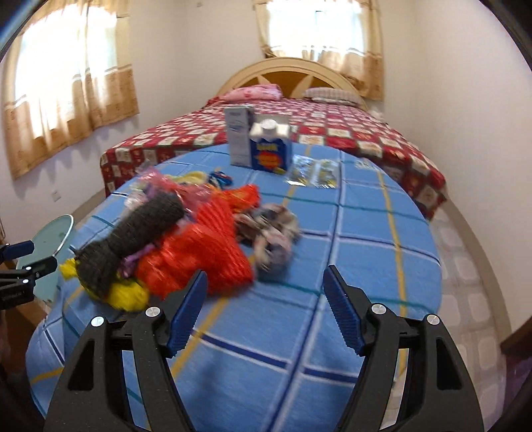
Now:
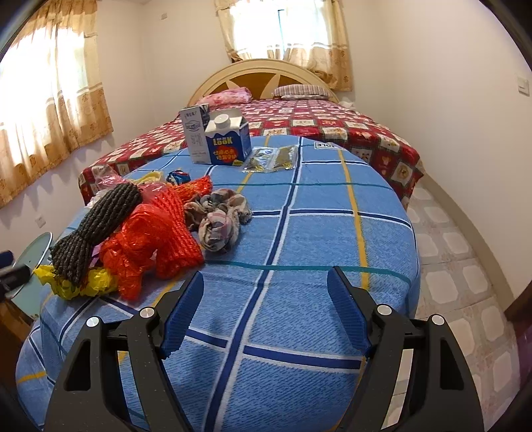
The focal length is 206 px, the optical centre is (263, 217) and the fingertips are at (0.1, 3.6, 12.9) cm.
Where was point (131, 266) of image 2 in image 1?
[179, 286]
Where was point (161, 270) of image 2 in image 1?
[210, 288]
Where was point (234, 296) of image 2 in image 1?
[291, 319]
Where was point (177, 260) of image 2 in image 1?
[228, 279]
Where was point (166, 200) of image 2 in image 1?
[216, 212]
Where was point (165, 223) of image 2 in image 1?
[219, 245]
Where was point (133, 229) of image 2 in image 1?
[184, 250]
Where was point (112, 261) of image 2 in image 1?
[158, 282]
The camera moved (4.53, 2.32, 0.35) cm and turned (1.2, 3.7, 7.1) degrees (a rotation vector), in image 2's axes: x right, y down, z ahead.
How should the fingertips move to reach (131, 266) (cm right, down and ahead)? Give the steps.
Same point in image 1: (179, 286)
Lens distortion: too large to triangulate
Estimated depth ≈ 14.5 cm
Right of the camera ≈ -11.2 cm
Down from the camera ≈ 4.1 cm
Offset = (right, down, depth) - fingertips = (-11.2, 4.1, 14.5) - (0.1, 3.6, 12.9) = (-11.3, 0.5, 1.6) cm
Between the fingers? no
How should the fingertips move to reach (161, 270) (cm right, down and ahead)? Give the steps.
Same point in image 1: (210, 288)
Lens distortion: too large to triangulate
Estimated depth ≈ 16.5 cm
Right of the camera ≈ -9.2 cm
Down from the camera ≈ 4.8 cm
Offset = (right, down, depth) - fingertips = (-9.2, 4.8, 16.5) - (0.1, 3.6, 12.9) = (-9.3, 1.2, 3.6) cm
Between the fingers? no
